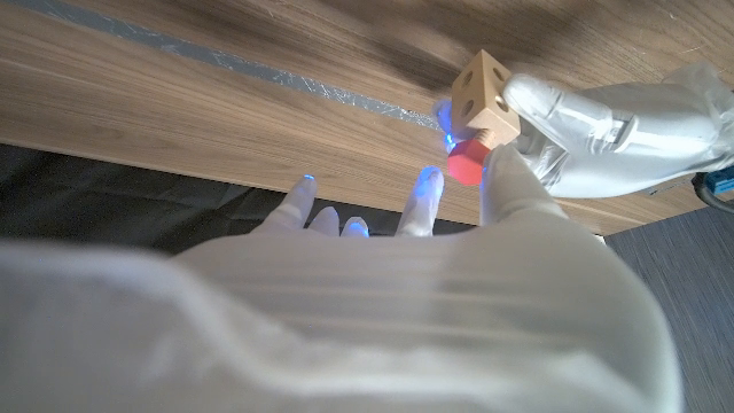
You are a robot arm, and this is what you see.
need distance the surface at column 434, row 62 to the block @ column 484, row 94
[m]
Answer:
about 0.14 m
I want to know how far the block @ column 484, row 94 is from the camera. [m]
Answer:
about 0.15 m
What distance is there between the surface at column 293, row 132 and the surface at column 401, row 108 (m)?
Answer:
about 0.15 m
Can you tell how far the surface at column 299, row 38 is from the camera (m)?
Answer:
about 0.24 m
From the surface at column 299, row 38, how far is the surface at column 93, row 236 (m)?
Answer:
about 0.41 m
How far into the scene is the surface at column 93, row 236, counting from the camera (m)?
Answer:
about 0.38 m
